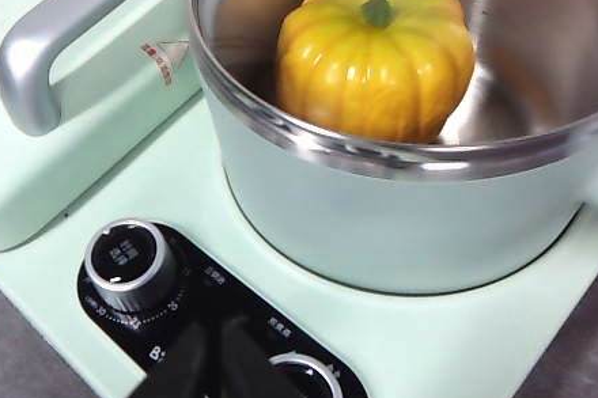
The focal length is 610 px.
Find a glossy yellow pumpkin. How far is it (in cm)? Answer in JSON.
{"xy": [377, 50], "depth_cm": 23.8}
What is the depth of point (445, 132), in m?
0.273
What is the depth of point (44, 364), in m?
0.303
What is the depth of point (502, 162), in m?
0.162
